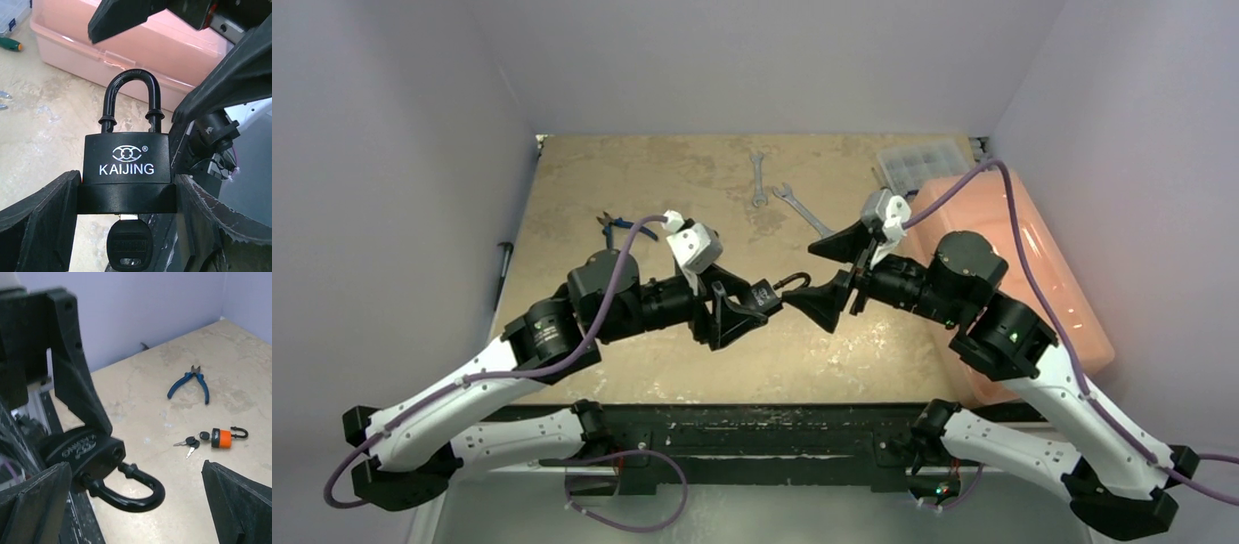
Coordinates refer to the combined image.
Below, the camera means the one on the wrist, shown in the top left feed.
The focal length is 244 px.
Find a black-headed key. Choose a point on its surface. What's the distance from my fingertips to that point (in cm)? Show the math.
Where the fingertips would meet: at (128, 178), depth ≈ 14.8 cm
Black-headed key: at (126, 243), depth ≈ 13.8 cm
Forward = object depth − fingertip depth = 13.8 − 14.8 = -1.0 cm
Right of the fingertips ≈ 0.0 cm
Down from the fingertips ≈ 3.6 cm
Straight-line distance = √(forward² + right² + down²) = √((-1.0)² + 0.0² + 3.6²) = 3.7 cm
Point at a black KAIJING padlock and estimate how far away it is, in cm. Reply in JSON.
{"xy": [126, 162], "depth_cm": 13.7}
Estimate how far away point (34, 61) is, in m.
0.613
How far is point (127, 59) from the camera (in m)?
0.528
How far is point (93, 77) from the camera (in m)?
0.603
